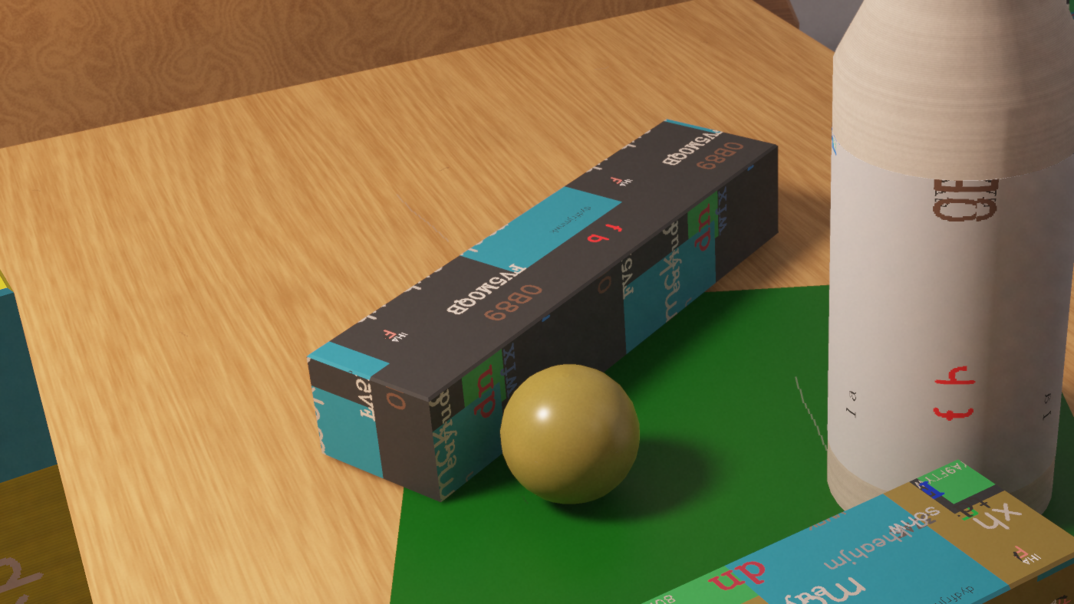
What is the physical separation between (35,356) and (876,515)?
0.310m

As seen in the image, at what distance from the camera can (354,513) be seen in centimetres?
50.9

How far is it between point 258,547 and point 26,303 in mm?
186

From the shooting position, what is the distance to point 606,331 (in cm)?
55.7

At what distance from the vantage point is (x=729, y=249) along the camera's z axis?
60.9 cm

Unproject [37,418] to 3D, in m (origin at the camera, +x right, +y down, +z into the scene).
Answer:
(-0.085, 0.020, 0.297)

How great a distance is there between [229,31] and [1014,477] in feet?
1.651

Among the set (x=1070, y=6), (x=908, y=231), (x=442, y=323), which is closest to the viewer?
(x=908, y=231)

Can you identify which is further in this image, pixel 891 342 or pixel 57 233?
pixel 57 233

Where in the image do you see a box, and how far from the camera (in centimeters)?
(541, 303), 53.2 centimeters

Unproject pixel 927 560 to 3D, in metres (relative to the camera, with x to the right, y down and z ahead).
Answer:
(0.093, 0.061, 0.414)

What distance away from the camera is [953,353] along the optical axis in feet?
1.457

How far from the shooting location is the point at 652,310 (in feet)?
1.893

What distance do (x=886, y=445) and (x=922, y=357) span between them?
0.031 metres

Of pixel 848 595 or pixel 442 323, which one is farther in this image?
pixel 442 323

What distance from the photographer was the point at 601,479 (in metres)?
0.485

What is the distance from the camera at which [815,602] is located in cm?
40.4

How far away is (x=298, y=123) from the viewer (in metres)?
0.759
